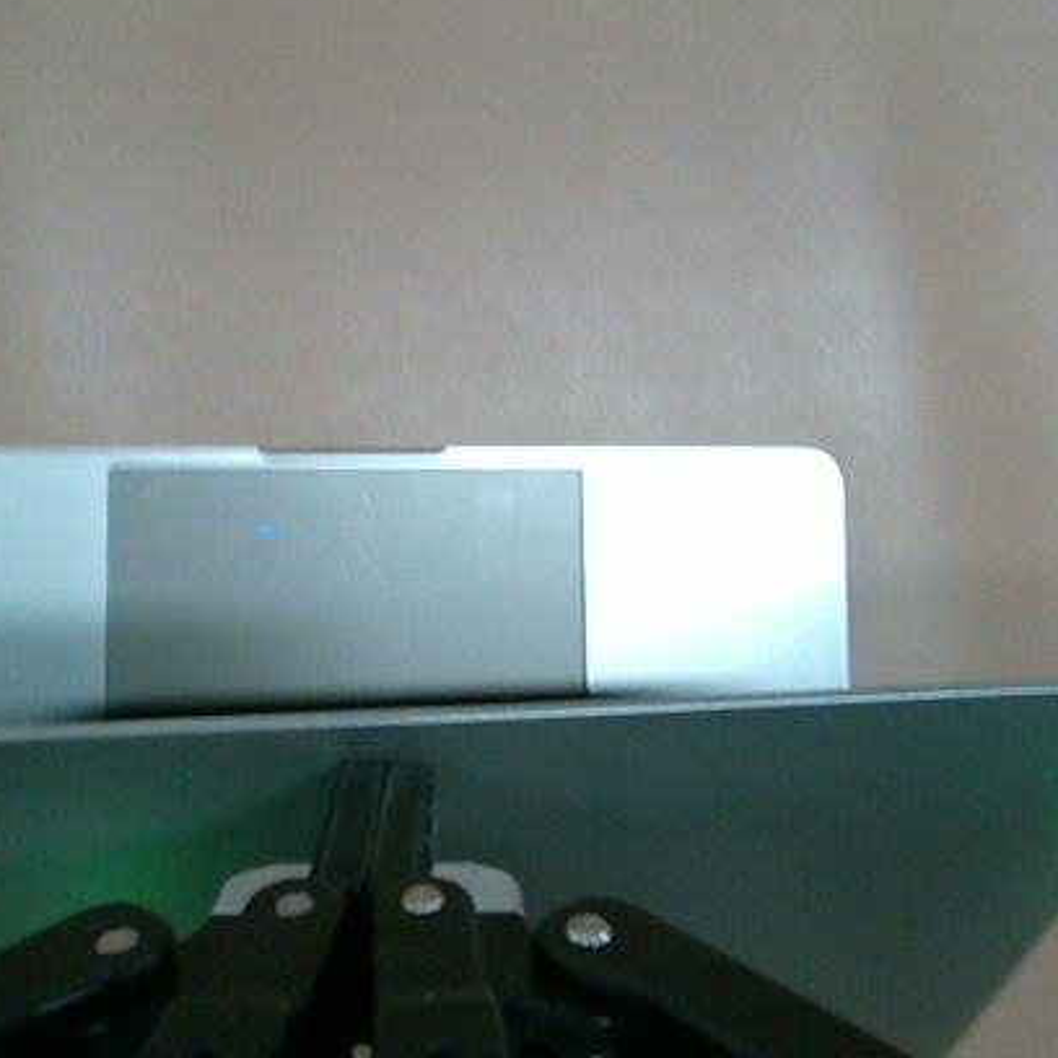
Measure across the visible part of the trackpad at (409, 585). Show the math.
Actual size ≈ 13.5 cm
Endpoints: (110, 591), (582, 583)
Size in pixels = √((582 − 110)² + (591 − 583)²) = 472 px
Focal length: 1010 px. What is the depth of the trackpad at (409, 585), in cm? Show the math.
Depth = focal length × actual size ÷ size in pixels = 1010 × 13.5 ÷ 472 = 28.9 cm
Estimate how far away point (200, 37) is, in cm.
30.0
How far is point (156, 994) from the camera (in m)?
0.107
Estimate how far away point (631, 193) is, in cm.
31.8
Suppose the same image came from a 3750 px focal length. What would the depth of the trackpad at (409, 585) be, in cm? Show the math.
Depth = focal length × actual size ÷ size in pixels = 3750 × 13.5 ÷ 472 = 107.3 cm
